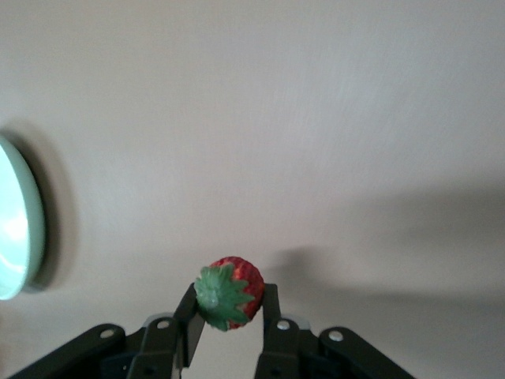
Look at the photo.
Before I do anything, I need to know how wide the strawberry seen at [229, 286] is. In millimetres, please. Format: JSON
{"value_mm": 31}
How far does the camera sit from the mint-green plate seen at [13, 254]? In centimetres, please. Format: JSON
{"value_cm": 36}
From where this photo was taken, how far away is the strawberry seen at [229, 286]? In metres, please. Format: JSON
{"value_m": 0.14}
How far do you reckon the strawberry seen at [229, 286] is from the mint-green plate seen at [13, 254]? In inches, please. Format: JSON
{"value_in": 14}
